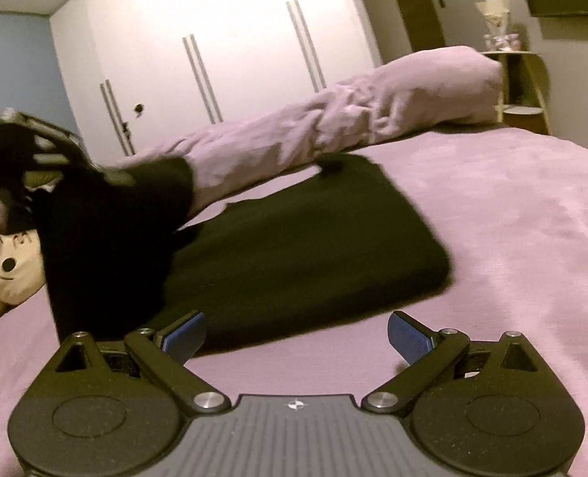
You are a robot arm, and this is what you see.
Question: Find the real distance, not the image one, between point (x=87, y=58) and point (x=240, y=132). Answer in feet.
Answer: 7.6 feet

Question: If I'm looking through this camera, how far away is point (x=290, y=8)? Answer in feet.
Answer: 5.4 feet

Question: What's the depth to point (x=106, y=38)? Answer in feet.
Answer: 5.3 feet

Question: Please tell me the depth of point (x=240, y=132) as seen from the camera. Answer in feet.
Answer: 2.0 feet

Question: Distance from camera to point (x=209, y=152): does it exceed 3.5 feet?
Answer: no

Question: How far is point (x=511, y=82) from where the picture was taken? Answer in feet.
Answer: 4.8 feet

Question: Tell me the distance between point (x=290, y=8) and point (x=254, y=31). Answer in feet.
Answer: 1.0 feet

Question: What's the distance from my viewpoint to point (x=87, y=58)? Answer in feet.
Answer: 5.4 feet

